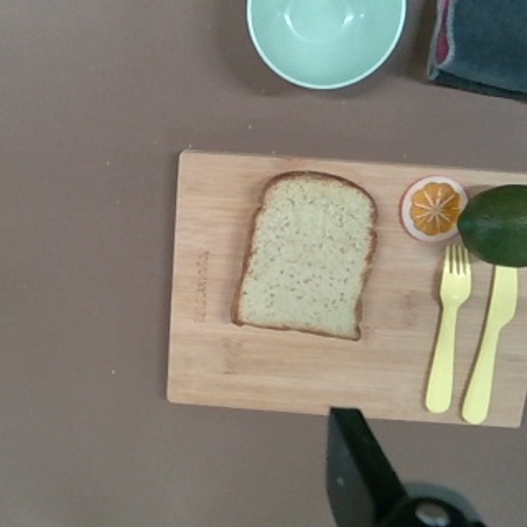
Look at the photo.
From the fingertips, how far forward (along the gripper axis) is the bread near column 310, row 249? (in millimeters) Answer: roughly 398 millimeters
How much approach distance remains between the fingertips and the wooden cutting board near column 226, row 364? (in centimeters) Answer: roughly 41.5 centimeters
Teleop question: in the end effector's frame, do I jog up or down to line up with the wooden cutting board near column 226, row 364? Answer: down
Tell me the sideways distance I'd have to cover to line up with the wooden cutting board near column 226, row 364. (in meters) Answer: right 0.050 meters
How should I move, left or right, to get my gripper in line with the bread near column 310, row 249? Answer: right
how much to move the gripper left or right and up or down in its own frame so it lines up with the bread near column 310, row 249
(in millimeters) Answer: right 122 millimeters and down 39 millimeters
